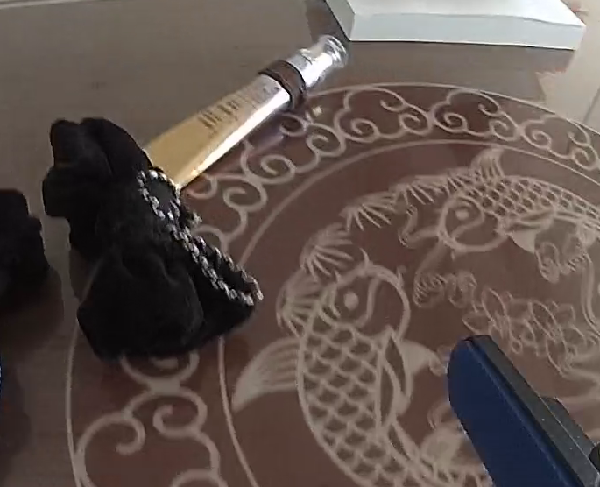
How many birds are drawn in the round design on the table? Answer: They're fish, not birds; two are visible.
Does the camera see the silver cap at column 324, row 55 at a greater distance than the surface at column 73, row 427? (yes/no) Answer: Yes
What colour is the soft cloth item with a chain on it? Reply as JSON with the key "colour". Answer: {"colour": "black"}
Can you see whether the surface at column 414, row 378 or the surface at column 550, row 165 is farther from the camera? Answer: The surface at column 550, row 165
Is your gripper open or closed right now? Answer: My gripper is open.
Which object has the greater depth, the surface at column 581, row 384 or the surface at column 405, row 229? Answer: The surface at column 405, row 229
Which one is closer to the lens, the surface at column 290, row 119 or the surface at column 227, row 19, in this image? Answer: The surface at column 290, row 119
